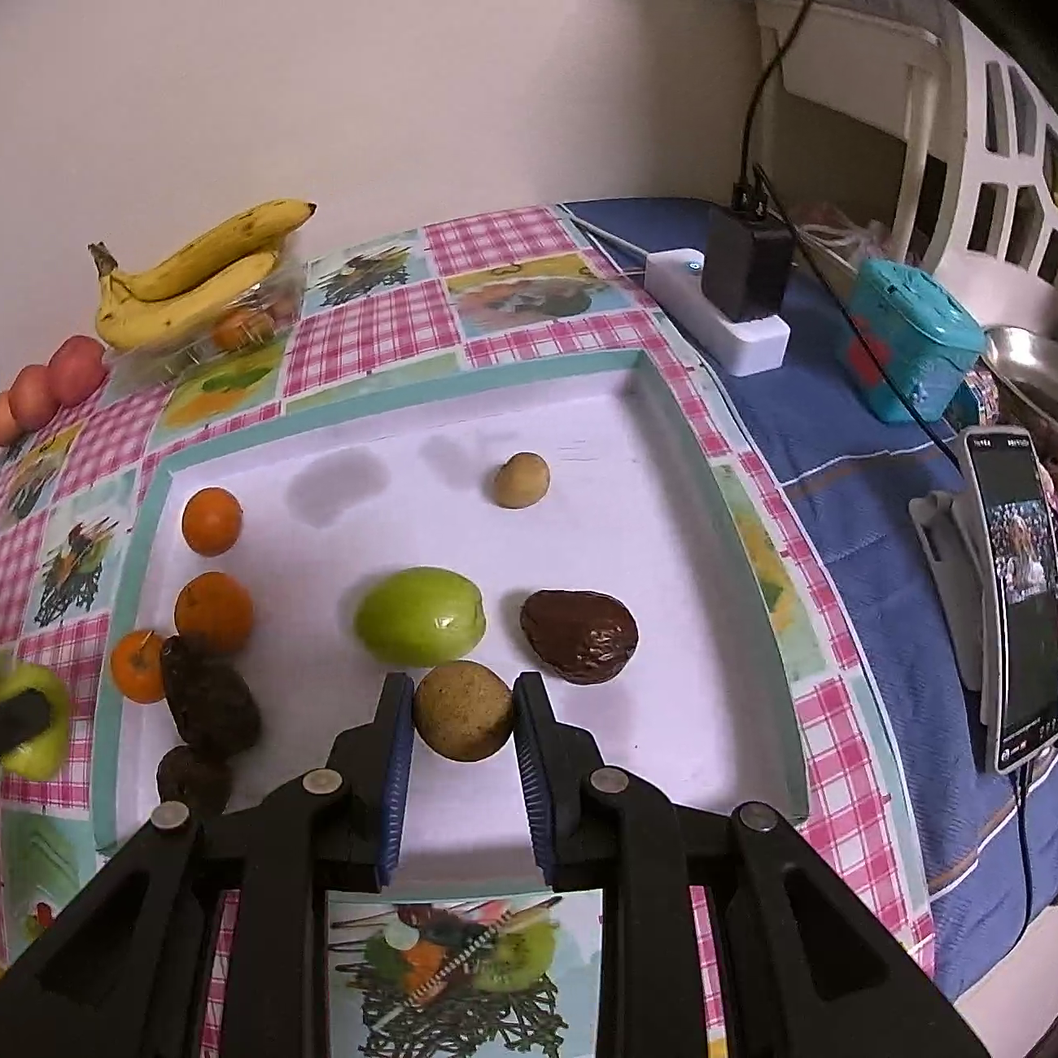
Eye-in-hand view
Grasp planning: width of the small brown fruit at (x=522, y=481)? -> 2.7 cm
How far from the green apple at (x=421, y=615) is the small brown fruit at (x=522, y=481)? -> 7.9 cm
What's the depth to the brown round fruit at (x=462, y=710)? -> 10.6 cm
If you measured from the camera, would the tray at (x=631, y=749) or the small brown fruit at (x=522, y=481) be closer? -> The tray
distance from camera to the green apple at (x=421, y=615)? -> 17.5 cm
